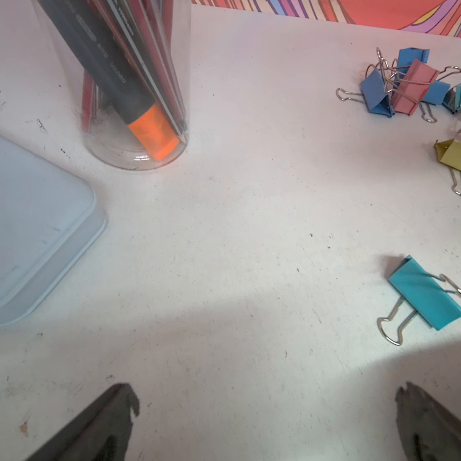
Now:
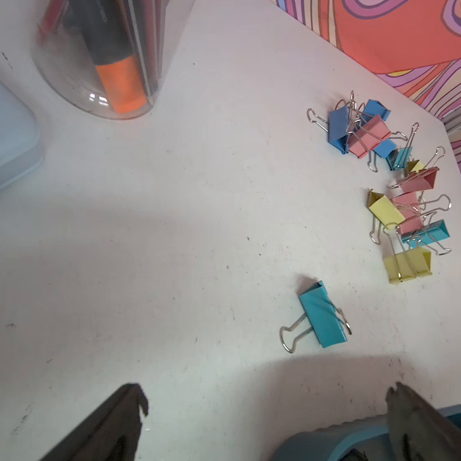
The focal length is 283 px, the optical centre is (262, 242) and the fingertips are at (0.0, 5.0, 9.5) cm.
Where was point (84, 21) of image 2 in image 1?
[109, 92]
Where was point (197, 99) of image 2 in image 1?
[223, 123]
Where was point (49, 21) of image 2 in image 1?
[86, 108]
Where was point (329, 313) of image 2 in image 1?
[432, 288]
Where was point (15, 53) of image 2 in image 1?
[70, 145]
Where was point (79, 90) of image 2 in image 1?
[123, 155]
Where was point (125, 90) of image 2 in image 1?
[158, 137]
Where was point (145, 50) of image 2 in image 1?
[163, 92]
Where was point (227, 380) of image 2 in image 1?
[332, 391]
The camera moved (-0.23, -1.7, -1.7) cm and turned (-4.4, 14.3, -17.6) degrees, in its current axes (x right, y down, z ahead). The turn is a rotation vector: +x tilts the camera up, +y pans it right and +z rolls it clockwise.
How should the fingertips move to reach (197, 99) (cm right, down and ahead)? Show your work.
Same point in image 1: (223, 123)
Lens distortion: small
Without the rotation = (223, 123) rotated by (4.4, -14.3, 17.6) degrees = (191, 71)
Parallax in y = 71 - 99 = -28 px
Pixels from centre = 71 - 242 = -171 px
Depth = (focal length * move down - pixels from centre * move ahead) / parallax = (283 * (-1.7) - (-171) * (-1.7)) / (-28) = (-481.1 - 290.7) / (-28) = -771.8 / (-28) = 27.6 cm
Right of the camera ≈ -6.4 cm
Down from the camera ≈ -13.1 cm
From the fingertips = (right, down, depth) - fingertips = (-6.4, -13.1, 27.6) - (0.0, 5.0, 9.5) = (-6.4, -18.1, 18.1) cm
If I closed now, would that point be between the fingertips? no
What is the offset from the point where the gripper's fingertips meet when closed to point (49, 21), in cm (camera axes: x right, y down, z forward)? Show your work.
Same point in image 1: (86, 108)
Lens distortion: small, but non-square pixels can throw off triangulation
Depth by eye ≈ 18.7 cm
Right of the camera ≈ -14.2 cm
Down from the camera ≈ -13.7 cm
From the fingertips = (right, down, depth) - fingertips = (-14.2, -13.7, 18.7) - (0.0, 5.0, 9.5) = (-14.2, -18.7, 9.2) cm
If I closed now, would that point be between the fingertips? no
